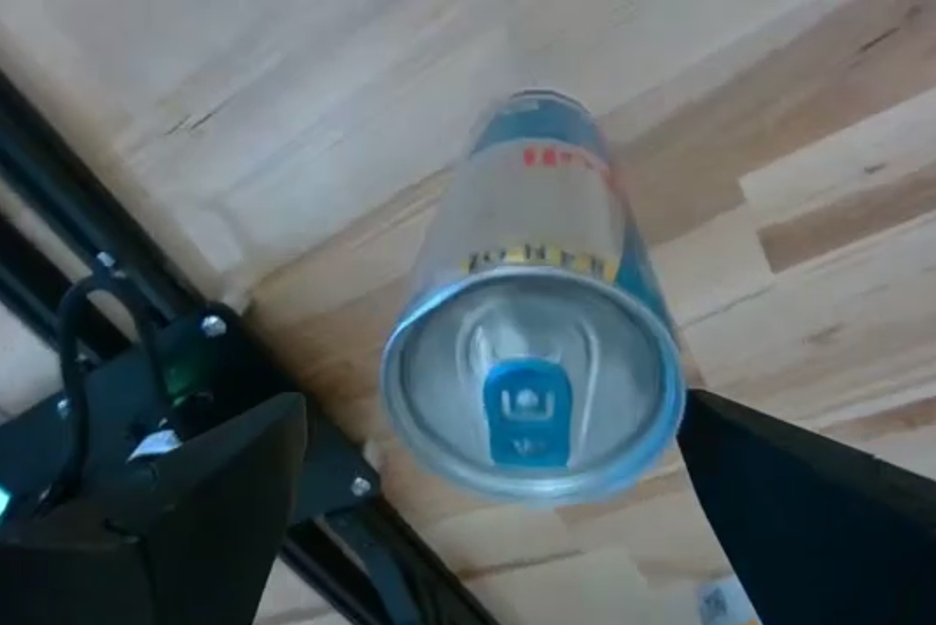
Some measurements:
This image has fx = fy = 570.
<question>the depth at the blue-and-silver can at (539, 316)? Roughly is fine.</question>
<answer>About 9 cm.</answer>
